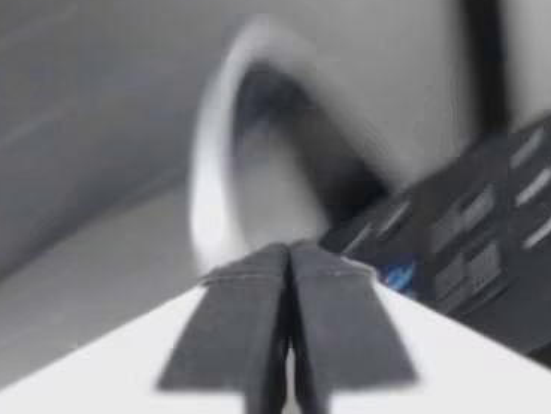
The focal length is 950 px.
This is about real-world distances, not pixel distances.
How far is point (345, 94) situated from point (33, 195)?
14.4 cm

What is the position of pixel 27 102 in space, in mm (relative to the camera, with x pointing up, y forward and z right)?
(38, 352, -91)

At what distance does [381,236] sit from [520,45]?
221 mm

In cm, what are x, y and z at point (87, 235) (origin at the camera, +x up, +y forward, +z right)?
(-1.1, 36.4, -7.1)

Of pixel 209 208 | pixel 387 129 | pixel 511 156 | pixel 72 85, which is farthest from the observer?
pixel 387 129

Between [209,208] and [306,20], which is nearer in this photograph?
[209,208]

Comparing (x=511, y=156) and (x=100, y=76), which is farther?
(x=100, y=76)

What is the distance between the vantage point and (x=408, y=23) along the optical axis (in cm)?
42.6

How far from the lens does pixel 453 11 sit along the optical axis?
423 mm

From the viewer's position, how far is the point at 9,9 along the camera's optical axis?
33.2cm

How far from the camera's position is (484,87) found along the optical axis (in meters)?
0.441

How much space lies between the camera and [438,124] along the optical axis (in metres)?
0.455

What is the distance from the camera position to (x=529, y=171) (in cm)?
24.0

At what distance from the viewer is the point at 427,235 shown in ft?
0.832

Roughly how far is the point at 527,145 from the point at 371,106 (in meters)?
0.195

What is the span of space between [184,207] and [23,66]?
0.250 ft

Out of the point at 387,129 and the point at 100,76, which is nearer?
the point at 100,76

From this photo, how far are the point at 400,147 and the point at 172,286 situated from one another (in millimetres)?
180

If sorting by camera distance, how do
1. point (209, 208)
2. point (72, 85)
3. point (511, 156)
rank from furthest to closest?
point (72, 85)
point (511, 156)
point (209, 208)

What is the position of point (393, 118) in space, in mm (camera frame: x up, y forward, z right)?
(41, 444, 55)

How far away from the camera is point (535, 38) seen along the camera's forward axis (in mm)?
456

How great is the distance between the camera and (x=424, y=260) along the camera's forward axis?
24.9cm

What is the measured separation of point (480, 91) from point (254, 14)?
12.0cm
